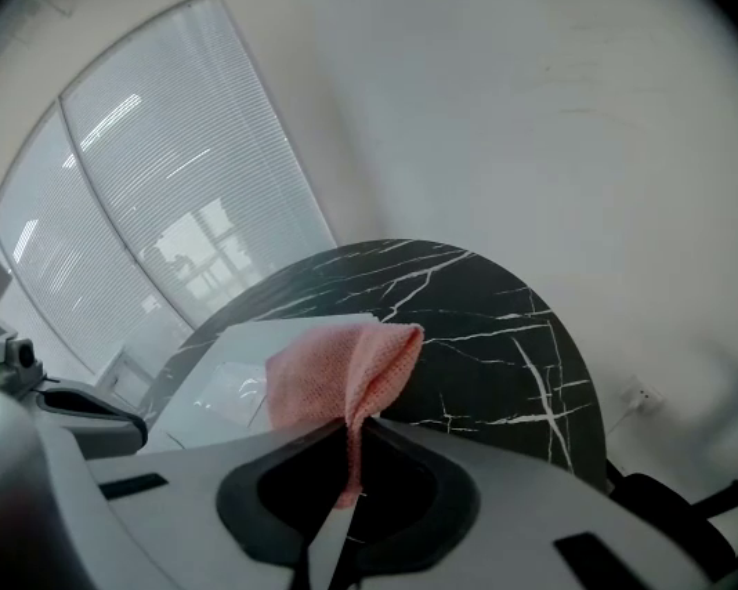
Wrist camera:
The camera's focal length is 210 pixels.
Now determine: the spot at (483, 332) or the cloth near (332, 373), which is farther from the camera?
spot at (483, 332)
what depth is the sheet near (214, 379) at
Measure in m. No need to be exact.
0.18
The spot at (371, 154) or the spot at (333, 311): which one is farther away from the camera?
spot at (371, 154)
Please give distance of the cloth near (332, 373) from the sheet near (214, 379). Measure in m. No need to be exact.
0.16
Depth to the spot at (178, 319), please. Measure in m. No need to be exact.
1.03
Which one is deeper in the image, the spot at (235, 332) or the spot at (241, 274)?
spot at (241, 274)
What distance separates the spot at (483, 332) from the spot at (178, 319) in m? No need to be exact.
1.56
